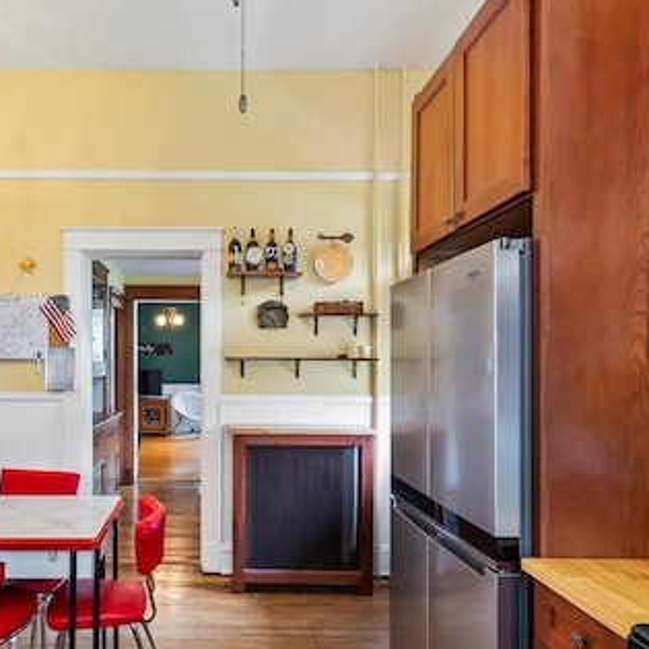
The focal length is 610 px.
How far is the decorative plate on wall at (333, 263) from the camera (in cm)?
397.5
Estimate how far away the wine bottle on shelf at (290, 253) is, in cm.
394.5
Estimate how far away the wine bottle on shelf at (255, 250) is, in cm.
393.9
